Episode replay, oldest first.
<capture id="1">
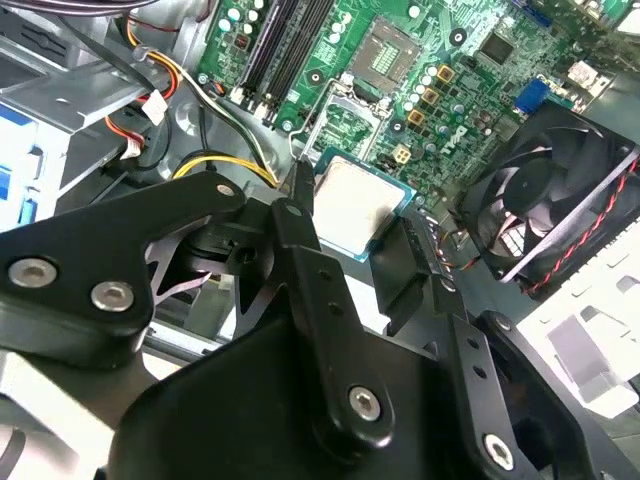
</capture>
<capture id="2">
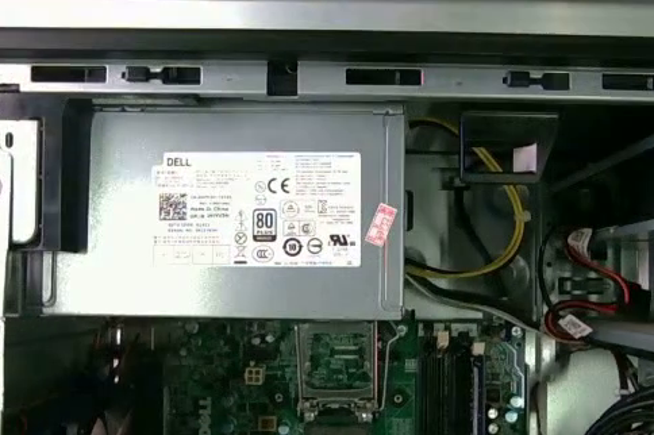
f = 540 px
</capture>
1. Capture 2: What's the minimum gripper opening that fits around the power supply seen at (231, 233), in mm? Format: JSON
{"value_mm": 106}
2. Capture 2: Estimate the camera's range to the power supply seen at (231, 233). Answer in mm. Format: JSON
{"value_mm": 197}
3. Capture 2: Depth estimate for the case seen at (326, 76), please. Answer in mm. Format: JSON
{"value_mm": 189}
